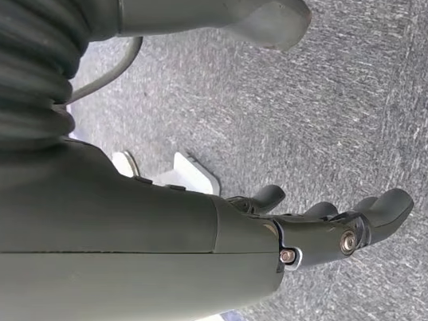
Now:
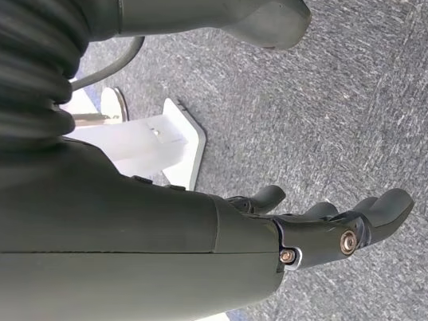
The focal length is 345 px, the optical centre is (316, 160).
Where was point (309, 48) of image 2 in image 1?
[311, 79]
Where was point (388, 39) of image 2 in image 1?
[389, 56]
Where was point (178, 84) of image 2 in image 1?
[186, 137]
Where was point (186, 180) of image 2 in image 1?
hidden
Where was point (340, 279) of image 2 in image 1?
[380, 311]
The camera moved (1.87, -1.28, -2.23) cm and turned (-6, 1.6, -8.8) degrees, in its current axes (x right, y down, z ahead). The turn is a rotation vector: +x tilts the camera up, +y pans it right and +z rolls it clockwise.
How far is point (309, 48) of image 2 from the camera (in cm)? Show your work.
In image 1: (311, 79)
Lens distortion: small
With the camera's turn undone = (311, 79) rotated by (6, -1.6, 8.8) degrees = (317, 39)
Disparity in y = 39 - 48 = -9 px, too small to triangulate
Estimated depth ~ 83.4 cm
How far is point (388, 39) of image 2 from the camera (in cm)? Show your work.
In image 1: (389, 56)
Lens distortion: small
With the camera's turn undone = (389, 56) rotated by (6, -1.6, 8.8) degrees = (400, 28)
Disparity in x = 400 - 388 = 12 px
Pixels from centre = 400 - 316 = 84 px
Depth = (focal length * move right - pixels from centre * move ahead) / disparity = (345 * 1.87 - 84 * (-2.23)) / 12 = (645.15 - (-187.32)) / 12 = 832.47 / 12 = 69.4 cm
